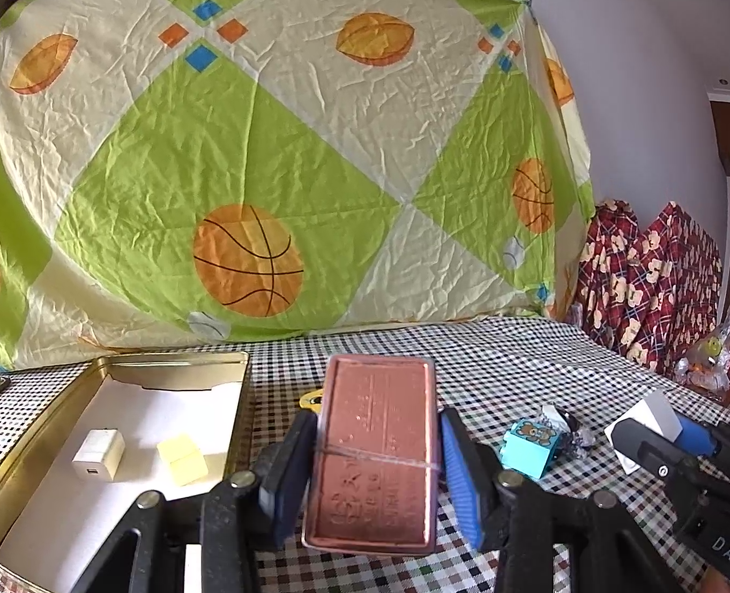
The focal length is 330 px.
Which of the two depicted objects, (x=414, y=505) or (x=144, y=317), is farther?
(x=144, y=317)

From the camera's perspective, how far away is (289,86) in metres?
0.39

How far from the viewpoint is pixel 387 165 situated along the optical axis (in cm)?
47.4

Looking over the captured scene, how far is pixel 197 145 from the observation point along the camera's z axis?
0.36 metres

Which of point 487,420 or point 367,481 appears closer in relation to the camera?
point 367,481

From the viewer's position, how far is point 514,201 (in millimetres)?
579

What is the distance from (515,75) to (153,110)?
26.08 inches

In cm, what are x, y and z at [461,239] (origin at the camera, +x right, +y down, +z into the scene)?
(16.6, -10.3, 55.0)

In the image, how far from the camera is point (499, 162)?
55.0 cm

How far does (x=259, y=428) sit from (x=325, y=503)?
219 mm

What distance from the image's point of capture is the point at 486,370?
409 mm

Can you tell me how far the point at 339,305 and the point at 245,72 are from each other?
38.4 centimetres

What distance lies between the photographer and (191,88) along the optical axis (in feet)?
1.11

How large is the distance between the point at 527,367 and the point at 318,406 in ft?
1.01

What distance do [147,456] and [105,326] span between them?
28.5cm

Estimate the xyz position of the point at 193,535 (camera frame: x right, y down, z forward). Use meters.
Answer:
(-0.045, 0.060, 0.059)

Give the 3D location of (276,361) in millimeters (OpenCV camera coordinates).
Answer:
(-119, 85, 420)

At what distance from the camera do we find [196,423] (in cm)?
26.5

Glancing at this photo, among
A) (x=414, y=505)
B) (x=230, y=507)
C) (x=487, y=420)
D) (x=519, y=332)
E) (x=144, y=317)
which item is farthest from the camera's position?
(x=519, y=332)

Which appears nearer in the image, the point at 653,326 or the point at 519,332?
the point at 519,332

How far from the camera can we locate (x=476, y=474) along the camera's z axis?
7.3 cm

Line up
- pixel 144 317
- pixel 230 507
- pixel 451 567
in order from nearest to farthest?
pixel 230 507 → pixel 451 567 → pixel 144 317

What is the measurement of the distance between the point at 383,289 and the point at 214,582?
486mm
